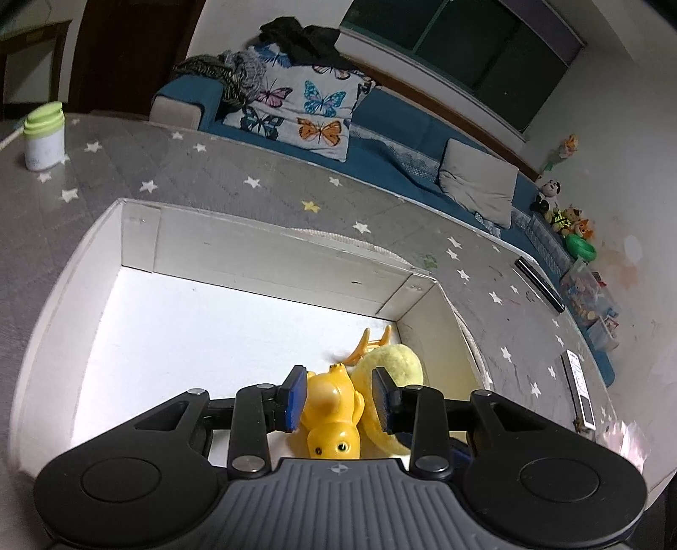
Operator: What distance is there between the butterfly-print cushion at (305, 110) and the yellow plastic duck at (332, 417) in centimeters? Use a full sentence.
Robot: Measured point to point, the butterfly-print cushion at (305, 110) and the yellow plastic duck at (332, 417) are 148.9 cm apart.
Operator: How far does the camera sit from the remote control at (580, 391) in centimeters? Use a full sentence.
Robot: The picture puts the remote control at (580, 391) at a depth of 39.9 cm.
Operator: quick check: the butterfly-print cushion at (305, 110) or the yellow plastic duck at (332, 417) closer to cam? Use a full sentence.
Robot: Looking at the butterfly-print cushion at (305, 110) and the yellow plastic duck at (332, 417), the camera sits closer to the yellow plastic duck.
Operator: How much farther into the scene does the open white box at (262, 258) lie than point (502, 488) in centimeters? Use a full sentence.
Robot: The extra depth of the open white box at (262, 258) over point (502, 488) is 19.4 cm.
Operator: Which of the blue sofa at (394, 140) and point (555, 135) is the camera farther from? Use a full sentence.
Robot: Between the blue sofa at (394, 140) and point (555, 135), the more distant from the lens is point (555, 135).
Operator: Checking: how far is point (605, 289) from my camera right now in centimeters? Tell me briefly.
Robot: The distance between the lens and point (605, 289) is 154.8 cm.
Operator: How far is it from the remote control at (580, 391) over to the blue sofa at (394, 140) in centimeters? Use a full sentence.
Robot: The distance from the remote control at (580, 391) to the blue sofa at (394, 140) is 177.0 cm.
